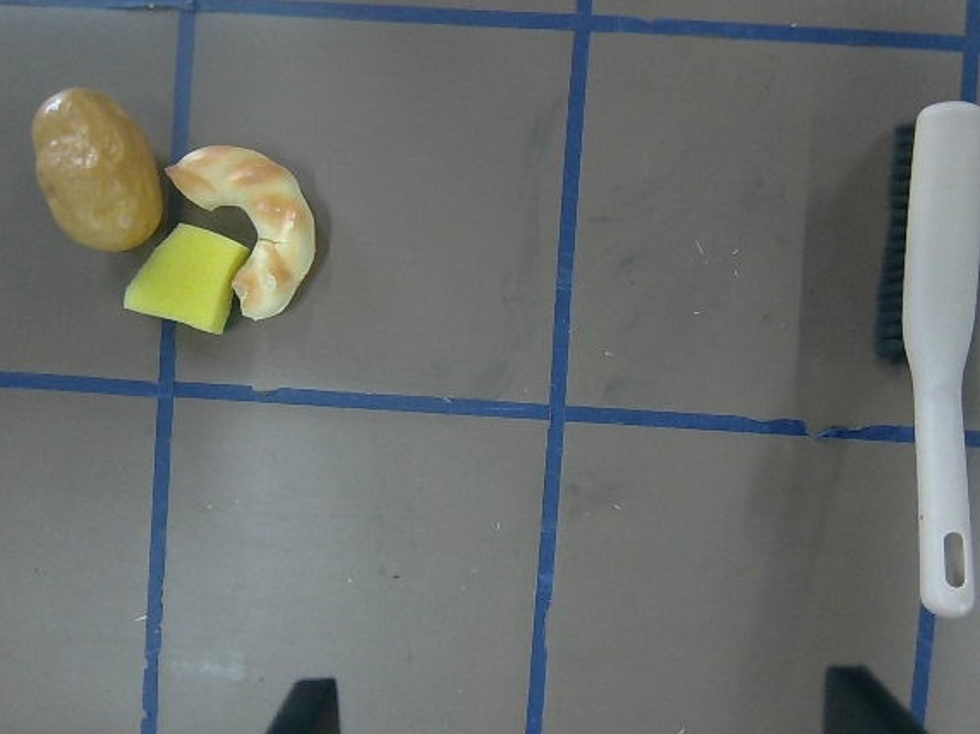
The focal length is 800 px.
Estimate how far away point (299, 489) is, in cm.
49.7
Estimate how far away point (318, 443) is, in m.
0.496
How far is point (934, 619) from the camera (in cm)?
49.2
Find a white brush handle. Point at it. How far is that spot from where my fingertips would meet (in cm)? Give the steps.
Where the fingertips would meet: pixel (576, 690), depth ≈ 16.0 cm
White brush handle: pixel (953, 127), depth ≈ 43.2 cm
Forward = object depth − fingertip depth = 43.2 − 16.0 = 27.2 cm
Right of the fingertips ≈ 22.6 cm
Down from the fingertips ≈ -20.8 cm
Distance = √(forward² + right² + down²) = √(27.2² + 22.6² + (-20.8)²) = 41.0 cm
